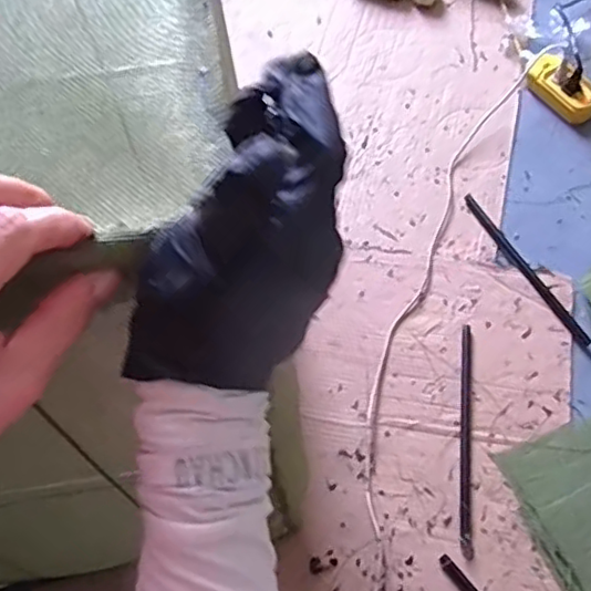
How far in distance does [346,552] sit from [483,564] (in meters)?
0.15

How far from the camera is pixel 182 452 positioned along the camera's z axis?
0.28m

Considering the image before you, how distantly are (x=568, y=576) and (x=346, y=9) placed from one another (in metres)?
0.95

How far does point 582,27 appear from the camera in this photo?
3.585ft

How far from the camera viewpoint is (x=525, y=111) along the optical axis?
1.04 m

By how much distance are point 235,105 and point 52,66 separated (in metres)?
0.10

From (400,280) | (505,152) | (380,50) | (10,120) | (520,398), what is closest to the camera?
(10,120)

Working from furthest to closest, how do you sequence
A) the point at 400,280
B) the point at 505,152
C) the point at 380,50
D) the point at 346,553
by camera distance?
the point at 380,50 > the point at 505,152 > the point at 400,280 > the point at 346,553

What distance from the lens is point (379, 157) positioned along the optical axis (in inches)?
40.24

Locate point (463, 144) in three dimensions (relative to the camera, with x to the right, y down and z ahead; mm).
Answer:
(252, -227, 1023)

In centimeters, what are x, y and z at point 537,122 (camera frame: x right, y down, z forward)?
(36.7, -26.3, 103.0)

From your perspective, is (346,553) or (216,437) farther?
(346,553)

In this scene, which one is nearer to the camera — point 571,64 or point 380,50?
point 571,64

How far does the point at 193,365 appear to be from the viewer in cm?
27.0

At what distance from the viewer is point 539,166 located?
99.4 cm

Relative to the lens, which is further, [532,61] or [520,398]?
[532,61]

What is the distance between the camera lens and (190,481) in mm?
275

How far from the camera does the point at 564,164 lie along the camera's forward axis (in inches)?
39.18

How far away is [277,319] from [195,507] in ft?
0.27

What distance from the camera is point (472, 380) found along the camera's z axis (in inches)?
32.46

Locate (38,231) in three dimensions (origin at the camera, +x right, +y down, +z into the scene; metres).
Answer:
(-0.090, -0.022, 0.243)

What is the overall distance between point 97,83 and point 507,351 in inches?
25.68

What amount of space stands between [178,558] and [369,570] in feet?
1.66
